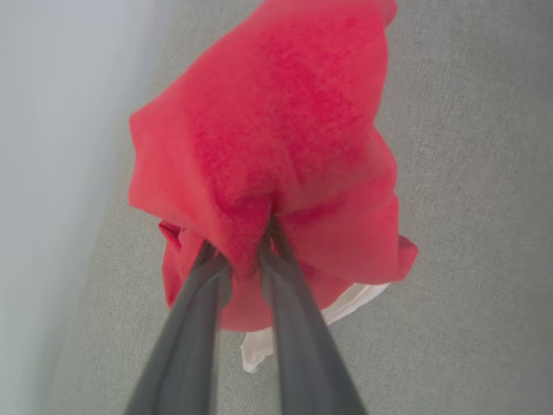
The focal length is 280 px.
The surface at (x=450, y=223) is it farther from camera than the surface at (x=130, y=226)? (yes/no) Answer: no
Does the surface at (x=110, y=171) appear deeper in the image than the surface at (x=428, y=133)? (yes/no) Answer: yes
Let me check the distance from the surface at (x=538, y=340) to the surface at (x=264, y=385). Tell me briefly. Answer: Close to 0.248 m.
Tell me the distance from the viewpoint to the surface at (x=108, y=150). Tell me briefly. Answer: Close to 0.479 m.
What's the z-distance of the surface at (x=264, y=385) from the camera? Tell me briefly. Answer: 0.279 m, roughly.
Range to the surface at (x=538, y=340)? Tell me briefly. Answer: Close to 0.247 m.
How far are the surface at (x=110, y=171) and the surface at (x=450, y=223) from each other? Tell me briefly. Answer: Around 0.526 m, point to point.
